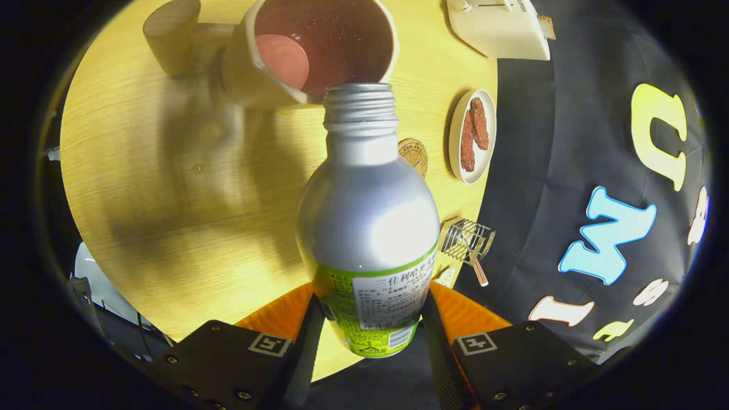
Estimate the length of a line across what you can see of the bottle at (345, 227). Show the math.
Actual span: about 5.6 cm
Opposite edges: (298, 245), (432, 195)
Span in pixels = sqrt((432 - 298)^2 + (245 - 195)^2) = 143 px
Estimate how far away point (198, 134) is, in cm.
13.4
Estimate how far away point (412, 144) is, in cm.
30.4
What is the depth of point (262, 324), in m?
0.082
